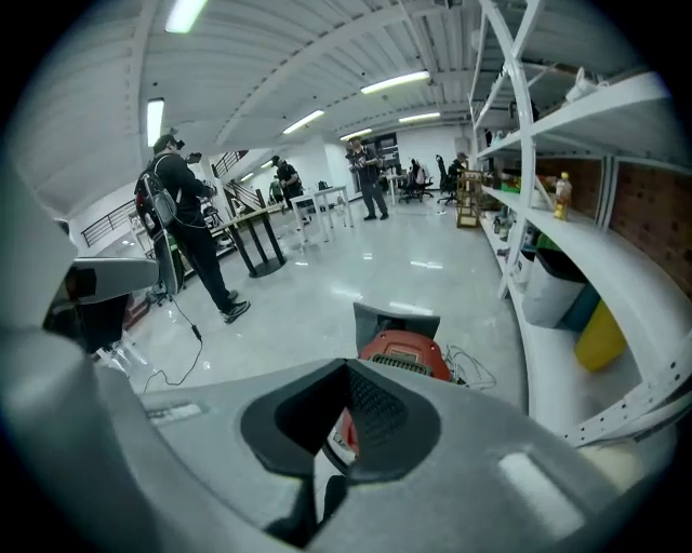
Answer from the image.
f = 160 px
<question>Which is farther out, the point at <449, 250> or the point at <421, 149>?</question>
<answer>The point at <421, 149>.</answer>
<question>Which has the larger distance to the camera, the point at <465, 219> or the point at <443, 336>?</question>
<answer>The point at <465, 219>.</answer>
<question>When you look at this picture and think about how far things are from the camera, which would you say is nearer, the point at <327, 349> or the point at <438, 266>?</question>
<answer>The point at <327, 349>.</answer>
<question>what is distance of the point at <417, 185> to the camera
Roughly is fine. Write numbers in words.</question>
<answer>Thirteen feet.</answer>
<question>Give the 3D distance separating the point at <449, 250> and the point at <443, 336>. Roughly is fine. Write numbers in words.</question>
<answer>Four feet.</answer>
